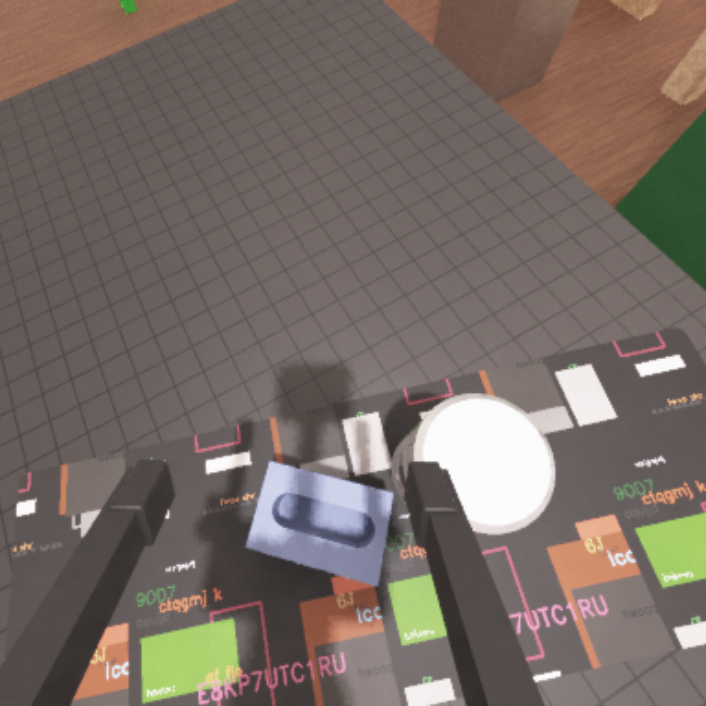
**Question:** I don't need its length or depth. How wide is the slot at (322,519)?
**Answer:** 0.021 meters

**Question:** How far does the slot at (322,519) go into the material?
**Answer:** 0.024 meters

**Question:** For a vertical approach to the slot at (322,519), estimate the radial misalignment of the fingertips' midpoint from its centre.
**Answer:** 0.020 meters

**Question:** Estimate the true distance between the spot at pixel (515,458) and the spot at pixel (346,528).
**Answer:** 0.133 meters

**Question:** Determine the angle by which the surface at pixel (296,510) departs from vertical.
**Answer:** 90 degrees

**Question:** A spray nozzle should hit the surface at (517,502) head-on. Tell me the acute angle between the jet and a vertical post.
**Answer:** 0 degrees

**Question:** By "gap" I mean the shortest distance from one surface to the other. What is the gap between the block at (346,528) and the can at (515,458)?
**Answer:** 0.007 meters

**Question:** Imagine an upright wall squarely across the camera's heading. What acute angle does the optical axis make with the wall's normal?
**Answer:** 70 degrees

